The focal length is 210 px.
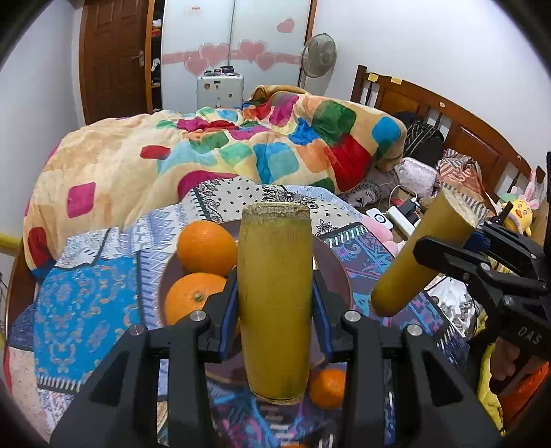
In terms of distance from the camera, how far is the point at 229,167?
47.4 cm

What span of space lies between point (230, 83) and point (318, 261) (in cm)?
157.8

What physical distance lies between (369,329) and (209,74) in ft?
5.920

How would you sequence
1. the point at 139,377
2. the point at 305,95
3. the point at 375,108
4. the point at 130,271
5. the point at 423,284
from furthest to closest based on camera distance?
the point at 375,108, the point at 305,95, the point at 130,271, the point at 423,284, the point at 139,377

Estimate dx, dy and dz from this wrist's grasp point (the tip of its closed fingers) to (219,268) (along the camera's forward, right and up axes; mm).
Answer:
(54, -51, -7)

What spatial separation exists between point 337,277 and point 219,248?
126 millimetres

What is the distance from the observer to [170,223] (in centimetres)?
35.0

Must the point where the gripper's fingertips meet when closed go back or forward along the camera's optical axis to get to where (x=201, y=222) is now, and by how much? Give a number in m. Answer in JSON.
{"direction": "forward", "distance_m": 0.065}

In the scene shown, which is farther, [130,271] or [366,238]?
[366,238]

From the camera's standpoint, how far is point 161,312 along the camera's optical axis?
0.163 meters

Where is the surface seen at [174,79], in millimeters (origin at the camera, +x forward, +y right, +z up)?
(1371, -881, 1235)

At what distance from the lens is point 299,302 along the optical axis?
0.306ft

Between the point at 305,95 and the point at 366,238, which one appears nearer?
the point at 366,238

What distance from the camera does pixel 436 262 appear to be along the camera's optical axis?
0.096 metres

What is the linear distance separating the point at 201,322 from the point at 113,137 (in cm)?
74.1

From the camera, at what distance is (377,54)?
1044 mm

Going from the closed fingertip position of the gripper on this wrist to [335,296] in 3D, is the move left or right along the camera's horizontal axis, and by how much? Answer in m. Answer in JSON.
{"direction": "right", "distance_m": 0.028}

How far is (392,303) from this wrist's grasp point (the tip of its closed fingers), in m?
0.093

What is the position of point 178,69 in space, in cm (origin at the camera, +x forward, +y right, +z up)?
(132.3, -84.3, 131.5)

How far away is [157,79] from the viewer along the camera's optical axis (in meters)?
1.316

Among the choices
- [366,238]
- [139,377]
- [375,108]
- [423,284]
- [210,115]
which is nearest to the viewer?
[139,377]

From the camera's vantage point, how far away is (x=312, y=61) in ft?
4.248

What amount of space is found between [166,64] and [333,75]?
1470 millimetres

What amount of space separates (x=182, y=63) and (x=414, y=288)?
6.718ft

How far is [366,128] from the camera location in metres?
0.535

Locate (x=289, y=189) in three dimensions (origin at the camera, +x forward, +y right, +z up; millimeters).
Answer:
(475, 30, 74)

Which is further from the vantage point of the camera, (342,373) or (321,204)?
(321,204)
